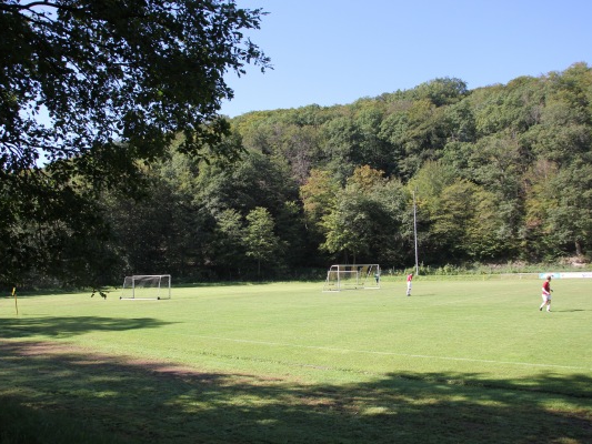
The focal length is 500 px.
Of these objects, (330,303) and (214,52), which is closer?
(214,52)

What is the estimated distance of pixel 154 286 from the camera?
136 ft

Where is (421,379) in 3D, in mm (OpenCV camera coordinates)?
(2504, 3137, 9912)

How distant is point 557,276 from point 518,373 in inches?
2271

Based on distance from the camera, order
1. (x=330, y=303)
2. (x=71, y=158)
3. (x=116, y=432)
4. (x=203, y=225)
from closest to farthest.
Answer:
(x=116, y=432) → (x=71, y=158) → (x=330, y=303) → (x=203, y=225)

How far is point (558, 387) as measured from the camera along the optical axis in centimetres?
892

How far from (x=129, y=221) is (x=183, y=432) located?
6621cm

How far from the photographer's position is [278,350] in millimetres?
13497

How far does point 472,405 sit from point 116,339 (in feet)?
39.9

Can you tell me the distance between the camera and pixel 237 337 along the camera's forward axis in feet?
52.6

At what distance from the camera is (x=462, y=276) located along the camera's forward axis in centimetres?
6547

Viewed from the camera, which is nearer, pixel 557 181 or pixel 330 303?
pixel 330 303

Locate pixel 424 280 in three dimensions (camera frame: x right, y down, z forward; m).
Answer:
(16.03, 7.26, 61.81)

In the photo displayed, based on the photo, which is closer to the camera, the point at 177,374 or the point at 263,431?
the point at 263,431

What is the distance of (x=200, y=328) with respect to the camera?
1874cm

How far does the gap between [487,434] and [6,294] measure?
52.8 metres

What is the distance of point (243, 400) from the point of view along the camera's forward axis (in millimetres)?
8259

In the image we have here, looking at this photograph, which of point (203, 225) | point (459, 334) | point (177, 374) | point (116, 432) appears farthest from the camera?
point (203, 225)

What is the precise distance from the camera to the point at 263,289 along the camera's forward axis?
168 feet

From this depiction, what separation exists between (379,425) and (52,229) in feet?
17.9

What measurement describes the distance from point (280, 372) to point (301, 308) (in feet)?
53.5

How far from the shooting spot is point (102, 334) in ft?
57.1

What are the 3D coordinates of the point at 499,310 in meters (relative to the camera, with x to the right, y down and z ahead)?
(9.46, 4.11, 23.09)
